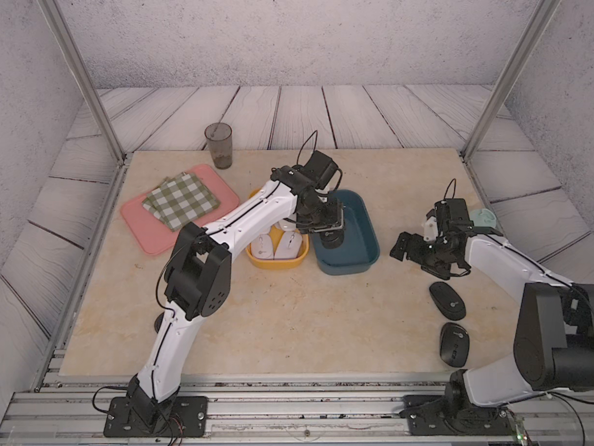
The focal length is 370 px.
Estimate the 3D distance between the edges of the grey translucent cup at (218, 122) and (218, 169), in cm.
15.0
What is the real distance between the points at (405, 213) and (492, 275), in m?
0.507
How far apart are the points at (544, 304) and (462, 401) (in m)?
0.316
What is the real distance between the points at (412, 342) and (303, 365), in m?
0.258
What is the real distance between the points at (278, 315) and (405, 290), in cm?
32.3
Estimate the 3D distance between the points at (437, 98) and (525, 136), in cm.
25.6
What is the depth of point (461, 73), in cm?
105.0
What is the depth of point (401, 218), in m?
1.050
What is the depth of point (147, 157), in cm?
125.9
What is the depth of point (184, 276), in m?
0.572
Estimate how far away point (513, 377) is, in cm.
52.4
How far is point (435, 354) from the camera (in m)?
0.828
